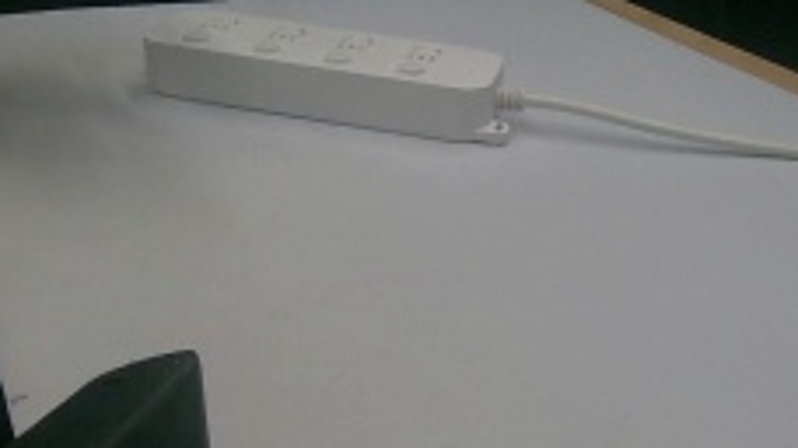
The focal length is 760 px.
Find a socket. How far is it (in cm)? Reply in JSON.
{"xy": [278, 64], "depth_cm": 41.4}
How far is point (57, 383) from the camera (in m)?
0.246
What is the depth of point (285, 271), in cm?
30.7
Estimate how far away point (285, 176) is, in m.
0.371
